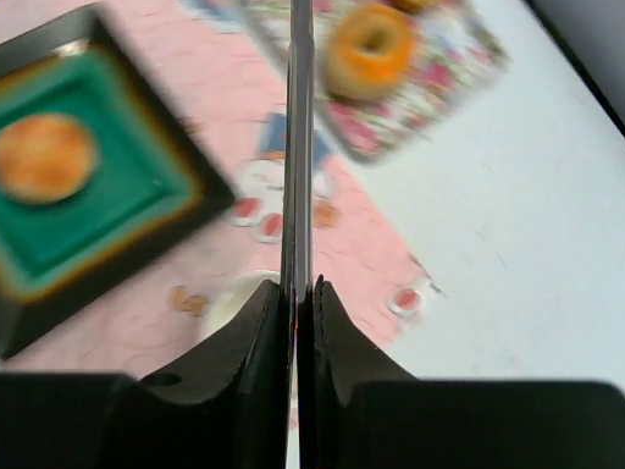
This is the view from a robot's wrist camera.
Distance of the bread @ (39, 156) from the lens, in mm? 369 millimeters
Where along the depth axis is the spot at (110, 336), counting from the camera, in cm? 37.0 centimeters
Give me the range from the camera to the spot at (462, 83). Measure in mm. 498 millimeters
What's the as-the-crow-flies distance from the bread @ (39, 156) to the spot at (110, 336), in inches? 5.9 inches
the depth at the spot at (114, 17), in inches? 16.6 inches
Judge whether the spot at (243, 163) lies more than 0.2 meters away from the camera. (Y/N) Y
